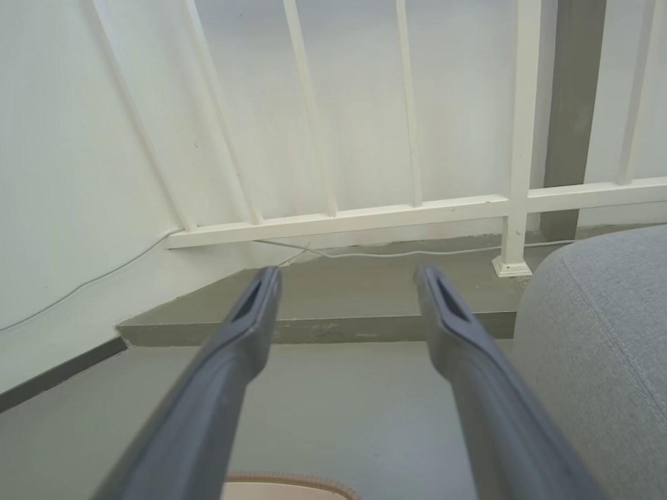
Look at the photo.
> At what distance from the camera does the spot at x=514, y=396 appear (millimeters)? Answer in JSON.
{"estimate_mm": 64}
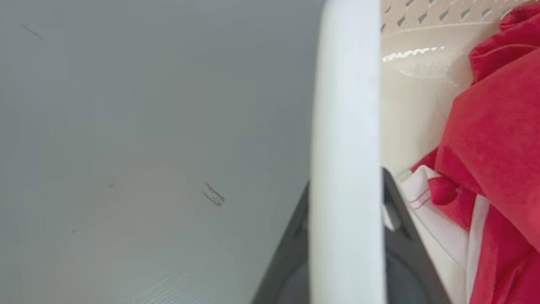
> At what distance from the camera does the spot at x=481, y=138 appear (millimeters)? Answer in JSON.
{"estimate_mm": 160}
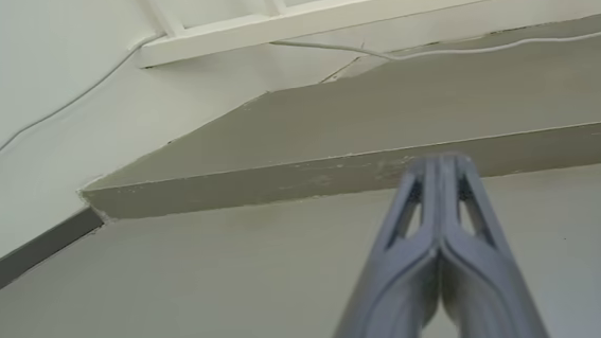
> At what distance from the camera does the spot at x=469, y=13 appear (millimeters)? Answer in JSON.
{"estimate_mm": 909}
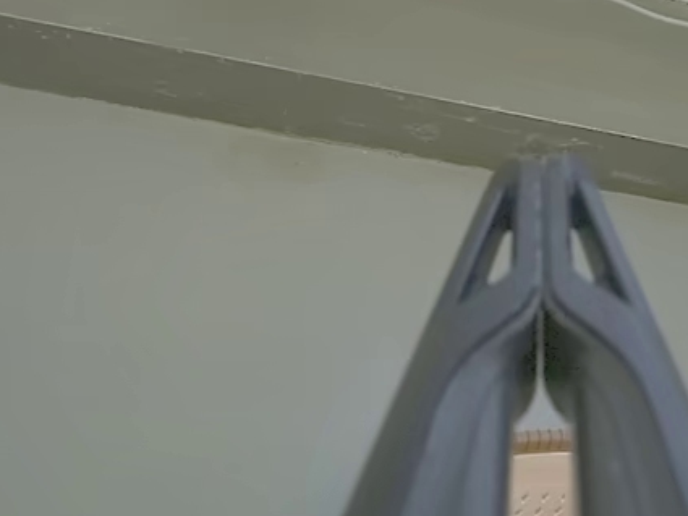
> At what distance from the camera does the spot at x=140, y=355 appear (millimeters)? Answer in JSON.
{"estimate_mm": 608}
